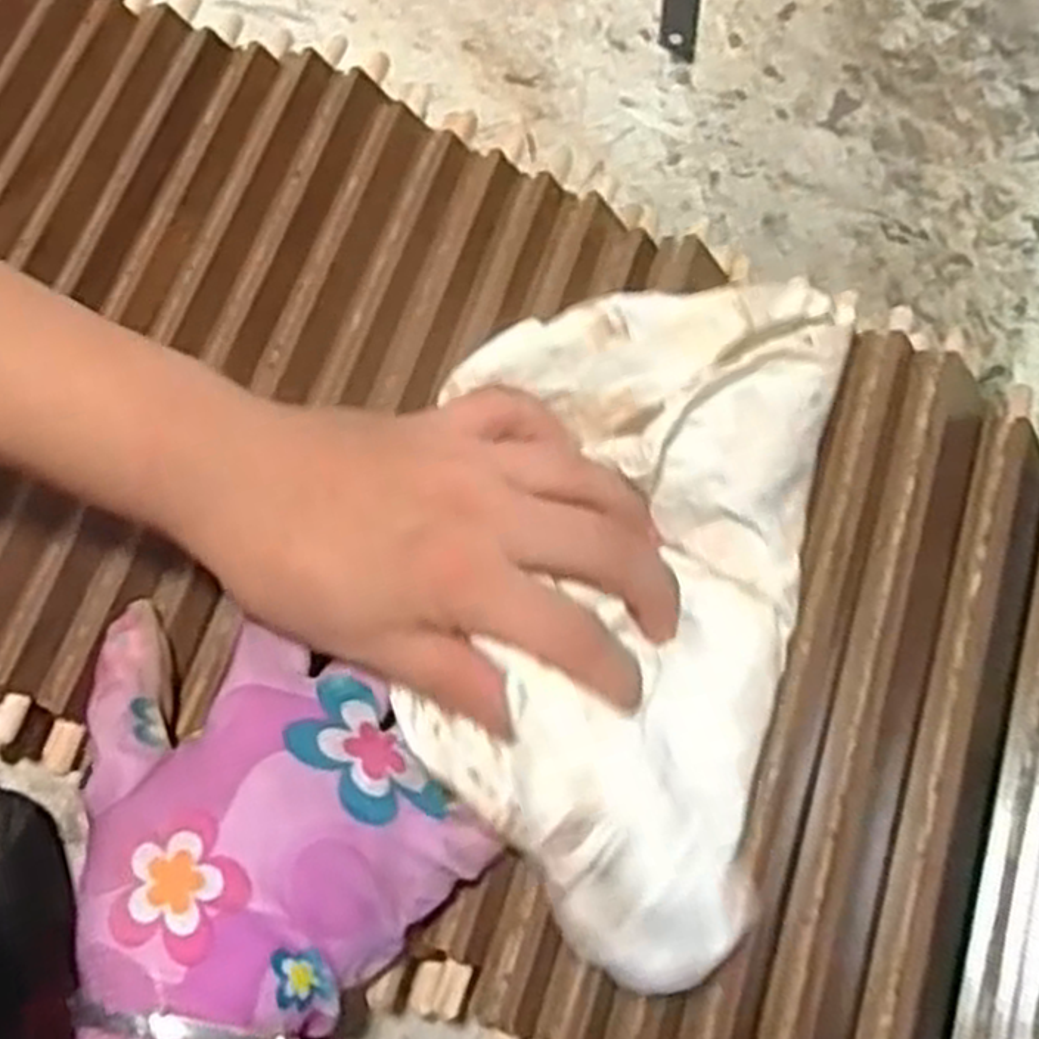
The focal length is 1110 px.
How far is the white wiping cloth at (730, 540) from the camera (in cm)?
33.6
